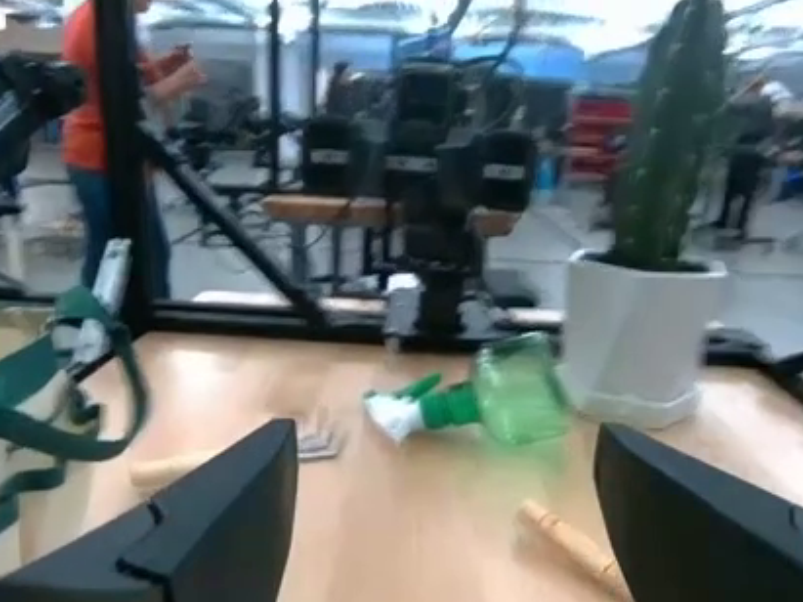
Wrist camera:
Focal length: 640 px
If I tell the robot to shift its gripper rightward in the camera frame, will that help it reach the pale wooden handle near (x=581, y=550)?
A. yes
B. no
A.
If arms enter from the left and right edges of the photo and the nearer arm always does the grasp, should the right arm take the pale wooden handle near (x=581, y=550)?
A. yes
B. no
A.
